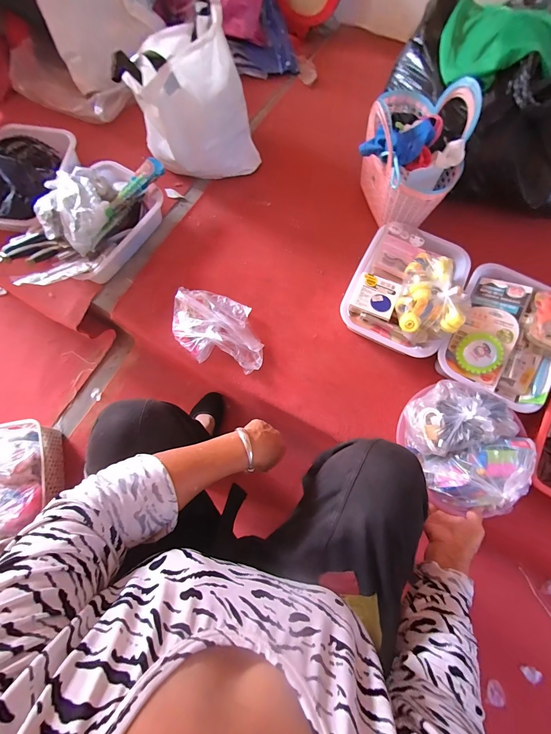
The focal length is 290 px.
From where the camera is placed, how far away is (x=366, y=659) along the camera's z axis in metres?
0.26

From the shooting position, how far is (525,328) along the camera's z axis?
58.1 centimetres

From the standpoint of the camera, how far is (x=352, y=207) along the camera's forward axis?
753mm

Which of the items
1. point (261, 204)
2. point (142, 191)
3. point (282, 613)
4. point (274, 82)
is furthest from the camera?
point (274, 82)

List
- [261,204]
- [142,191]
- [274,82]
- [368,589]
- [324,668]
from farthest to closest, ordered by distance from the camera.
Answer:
[274,82] > [261,204] > [142,191] > [368,589] > [324,668]

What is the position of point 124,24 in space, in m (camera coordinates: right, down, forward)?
(-0.449, -1.018, 0.872)

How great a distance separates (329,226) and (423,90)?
1.175 ft

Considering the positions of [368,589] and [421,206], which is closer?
[368,589]

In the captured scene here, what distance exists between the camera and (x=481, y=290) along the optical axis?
64.1 cm

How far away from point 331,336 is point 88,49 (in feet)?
3.76

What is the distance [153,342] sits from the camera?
0.80m

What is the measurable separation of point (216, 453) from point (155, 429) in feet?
0.29

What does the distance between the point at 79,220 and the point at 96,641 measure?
73.3cm

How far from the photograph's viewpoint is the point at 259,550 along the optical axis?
0.40 meters

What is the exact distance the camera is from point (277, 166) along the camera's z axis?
813mm

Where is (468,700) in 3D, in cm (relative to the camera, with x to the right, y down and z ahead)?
(20.5, 35.6, 31.2)

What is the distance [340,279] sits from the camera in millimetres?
707

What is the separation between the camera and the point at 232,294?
2.304ft

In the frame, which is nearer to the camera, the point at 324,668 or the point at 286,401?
the point at 324,668

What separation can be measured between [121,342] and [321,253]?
0.62 metres

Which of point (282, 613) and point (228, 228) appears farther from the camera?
point (228, 228)

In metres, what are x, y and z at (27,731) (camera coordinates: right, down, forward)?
(-0.122, 0.179, 0.144)

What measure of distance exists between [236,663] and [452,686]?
0.28m
